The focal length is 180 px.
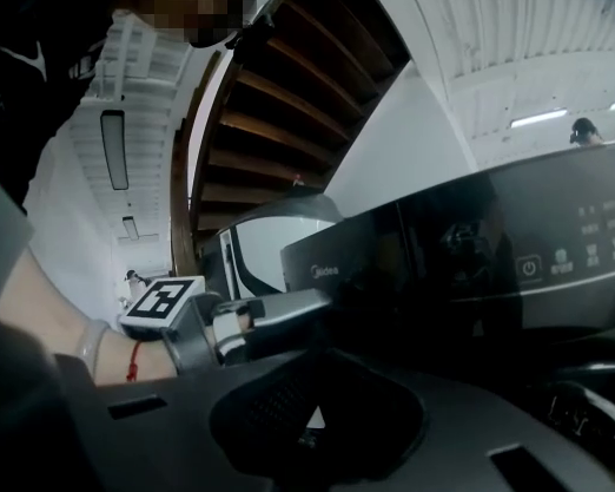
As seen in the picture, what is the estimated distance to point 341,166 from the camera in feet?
5.830

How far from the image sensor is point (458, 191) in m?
0.104

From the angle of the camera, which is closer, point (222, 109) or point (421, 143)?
point (222, 109)

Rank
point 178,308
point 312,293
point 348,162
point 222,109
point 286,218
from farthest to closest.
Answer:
1. point 348,162
2. point 222,109
3. point 286,218
4. point 312,293
5. point 178,308

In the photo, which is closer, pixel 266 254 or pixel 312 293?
pixel 312 293

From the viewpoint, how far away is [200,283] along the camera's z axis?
0.486 feet

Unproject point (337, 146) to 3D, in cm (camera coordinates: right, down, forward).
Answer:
(29.4, -103.3, 172.5)

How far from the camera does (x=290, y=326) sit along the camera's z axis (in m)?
0.142

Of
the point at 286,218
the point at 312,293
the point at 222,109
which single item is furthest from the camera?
the point at 222,109

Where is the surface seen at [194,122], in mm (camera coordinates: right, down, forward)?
(-886, -972, 1152)

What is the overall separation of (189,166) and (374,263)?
6.088 feet

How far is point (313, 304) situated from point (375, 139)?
1.859m

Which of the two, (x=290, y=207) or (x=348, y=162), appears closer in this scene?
(x=290, y=207)

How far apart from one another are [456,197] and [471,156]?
2271 mm

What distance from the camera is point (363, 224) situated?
6.29 inches

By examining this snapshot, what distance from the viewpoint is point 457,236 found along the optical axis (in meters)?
0.106

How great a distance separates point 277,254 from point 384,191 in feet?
4.497

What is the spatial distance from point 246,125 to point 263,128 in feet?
0.453

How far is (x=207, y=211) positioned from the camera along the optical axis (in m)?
1.452

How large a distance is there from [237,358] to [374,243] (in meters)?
0.152

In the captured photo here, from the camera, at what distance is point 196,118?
1.137 meters

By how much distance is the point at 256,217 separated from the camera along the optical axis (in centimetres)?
59.3

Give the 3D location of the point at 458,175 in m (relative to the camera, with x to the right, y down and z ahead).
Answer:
(1.213, -0.612, 1.124)
